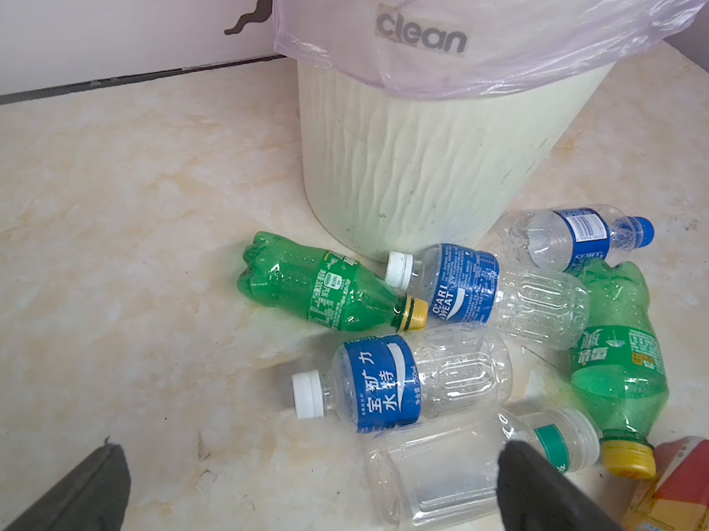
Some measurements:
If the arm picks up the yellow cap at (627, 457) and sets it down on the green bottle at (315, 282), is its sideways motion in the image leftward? Yes
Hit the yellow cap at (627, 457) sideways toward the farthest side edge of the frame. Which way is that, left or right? Left
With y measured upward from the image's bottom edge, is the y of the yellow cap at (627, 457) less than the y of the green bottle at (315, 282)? Yes
